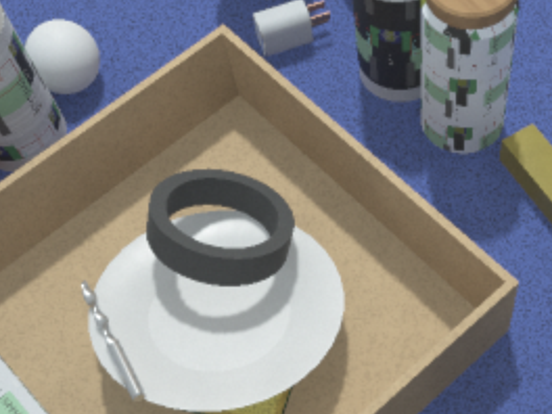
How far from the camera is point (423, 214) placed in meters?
0.630

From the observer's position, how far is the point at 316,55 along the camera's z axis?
2.632ft

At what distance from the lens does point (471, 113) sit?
2.245 feet

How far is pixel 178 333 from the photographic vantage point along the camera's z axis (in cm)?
64.3

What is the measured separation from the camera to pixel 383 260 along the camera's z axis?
27.17 inches
